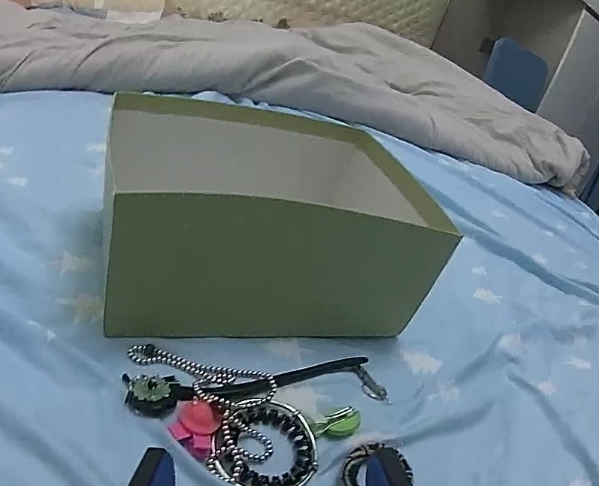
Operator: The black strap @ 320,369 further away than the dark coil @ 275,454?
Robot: Yes
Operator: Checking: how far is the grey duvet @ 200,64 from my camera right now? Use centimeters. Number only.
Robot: 71.5
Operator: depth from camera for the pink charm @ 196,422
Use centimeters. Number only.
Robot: 23.5
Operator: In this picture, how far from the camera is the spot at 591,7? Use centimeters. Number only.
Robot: 158.3
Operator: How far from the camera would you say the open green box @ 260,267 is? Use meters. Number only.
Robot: 0.282
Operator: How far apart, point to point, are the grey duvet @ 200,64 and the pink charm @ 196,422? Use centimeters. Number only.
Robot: 63.1
